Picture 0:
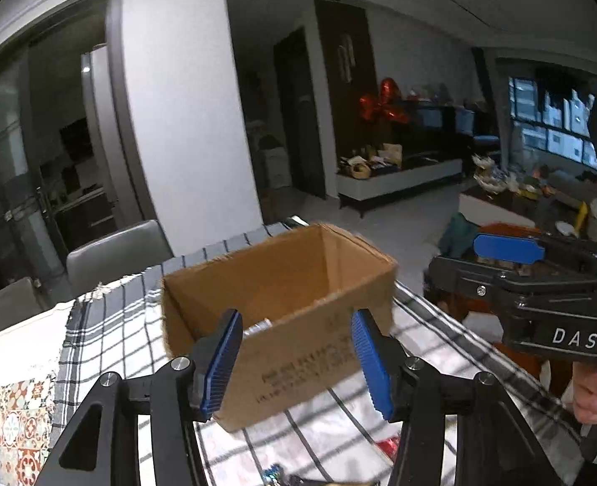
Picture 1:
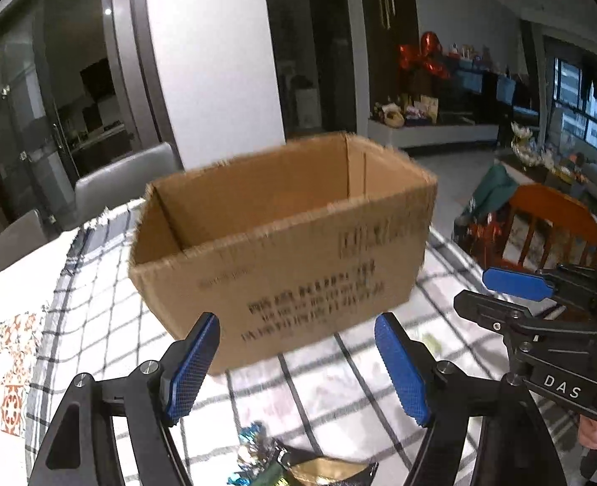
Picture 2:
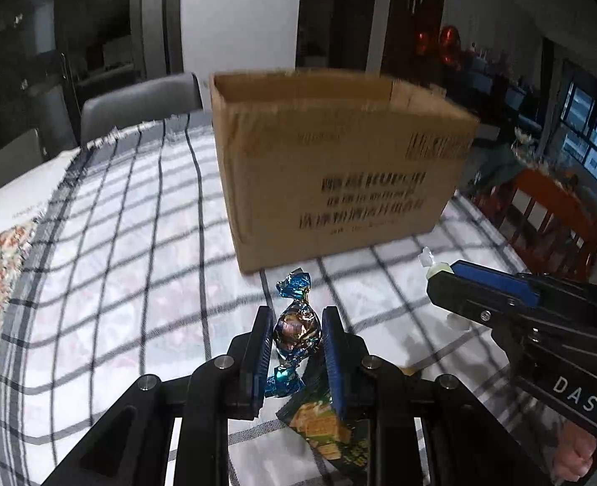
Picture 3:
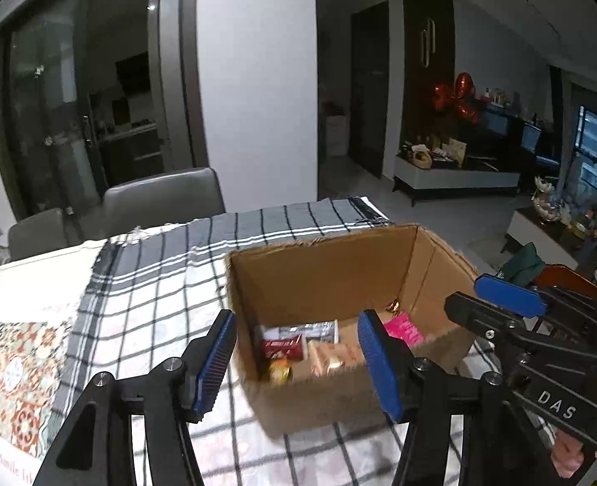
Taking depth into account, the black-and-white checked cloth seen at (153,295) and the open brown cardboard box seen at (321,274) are thirty-one centimetres apart.
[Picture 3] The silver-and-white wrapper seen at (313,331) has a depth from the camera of thirty-one centimetres.
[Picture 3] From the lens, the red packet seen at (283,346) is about thirty centimetres away.
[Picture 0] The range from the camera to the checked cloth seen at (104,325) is forty-three centimetres.
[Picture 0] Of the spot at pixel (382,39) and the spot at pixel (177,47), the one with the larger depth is the spot at pixel (382,39).
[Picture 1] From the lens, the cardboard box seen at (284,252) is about sixteen centimetres away.
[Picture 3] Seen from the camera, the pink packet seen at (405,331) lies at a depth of thirty-one centimetres.
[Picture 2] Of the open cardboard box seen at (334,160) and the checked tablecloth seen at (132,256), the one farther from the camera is the checked tablecloth.
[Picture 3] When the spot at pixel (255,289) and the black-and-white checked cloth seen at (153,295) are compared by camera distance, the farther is the black-and-white checked cloth seen at (153,295).
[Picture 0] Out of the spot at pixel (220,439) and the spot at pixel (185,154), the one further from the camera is the spot at pixel (185,154).
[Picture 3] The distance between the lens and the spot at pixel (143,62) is two hundred twenty-one centimetres.
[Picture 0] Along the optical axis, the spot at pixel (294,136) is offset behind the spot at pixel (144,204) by one hundred ninety-four centimetres.
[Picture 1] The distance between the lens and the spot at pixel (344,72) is two hundred thirty-eight centimetres.
